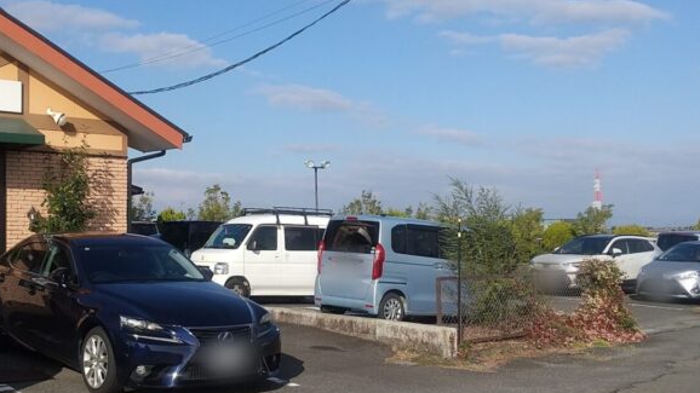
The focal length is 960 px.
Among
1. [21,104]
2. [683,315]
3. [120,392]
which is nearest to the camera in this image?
[120,392]

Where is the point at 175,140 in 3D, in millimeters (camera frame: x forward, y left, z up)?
(16440, 3029, 963)

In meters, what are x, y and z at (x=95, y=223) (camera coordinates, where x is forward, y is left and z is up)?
(15.95, 4.31, -0.45)

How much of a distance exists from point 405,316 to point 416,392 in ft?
15.8

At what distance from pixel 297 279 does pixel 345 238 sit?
146 inches

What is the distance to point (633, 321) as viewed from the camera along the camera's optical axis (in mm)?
14942

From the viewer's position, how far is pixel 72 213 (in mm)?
15175

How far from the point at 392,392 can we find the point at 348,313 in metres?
5.79

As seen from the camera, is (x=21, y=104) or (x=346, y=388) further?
(x=21, y=104)

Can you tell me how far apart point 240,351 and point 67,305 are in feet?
6.42

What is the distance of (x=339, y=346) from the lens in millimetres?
12882

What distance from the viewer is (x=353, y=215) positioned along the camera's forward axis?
14794mm

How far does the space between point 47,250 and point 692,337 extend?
10035 mm

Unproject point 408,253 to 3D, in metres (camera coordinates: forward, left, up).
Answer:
(14.58, -0.88, -0.86)

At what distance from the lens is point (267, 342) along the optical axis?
30.7ft

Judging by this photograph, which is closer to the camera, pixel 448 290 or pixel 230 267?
pixel 448 290

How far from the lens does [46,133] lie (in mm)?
15489

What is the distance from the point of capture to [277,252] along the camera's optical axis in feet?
59.2

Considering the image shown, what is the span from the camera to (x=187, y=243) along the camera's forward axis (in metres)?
21.0

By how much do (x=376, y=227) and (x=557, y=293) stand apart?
9.12 ft

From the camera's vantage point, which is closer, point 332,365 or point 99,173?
point 332,365

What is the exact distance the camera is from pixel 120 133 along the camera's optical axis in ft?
53.8

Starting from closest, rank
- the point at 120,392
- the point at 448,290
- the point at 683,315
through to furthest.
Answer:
the point at 120,392 → the point at 448,290 → the point at 683,315
